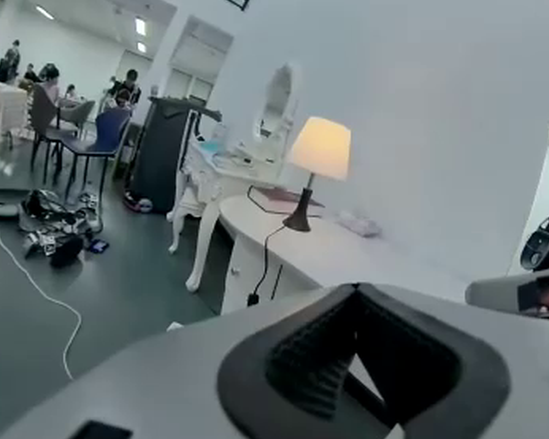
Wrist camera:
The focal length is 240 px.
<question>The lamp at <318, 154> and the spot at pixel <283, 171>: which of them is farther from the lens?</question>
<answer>The spot at pixel <283, 171>.</answer>
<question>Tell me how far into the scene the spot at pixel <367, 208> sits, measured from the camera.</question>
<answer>40.0 inches.</answer>
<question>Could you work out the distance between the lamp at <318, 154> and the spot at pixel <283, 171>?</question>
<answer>36.1 inches.</answer>
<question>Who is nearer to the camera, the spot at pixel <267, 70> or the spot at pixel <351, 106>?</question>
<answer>The spot at pixel <351, 106>.</answer>
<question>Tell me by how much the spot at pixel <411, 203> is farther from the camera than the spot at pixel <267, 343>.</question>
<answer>30.1 inches.</answer>
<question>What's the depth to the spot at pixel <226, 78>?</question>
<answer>112.9 inches.</answer>
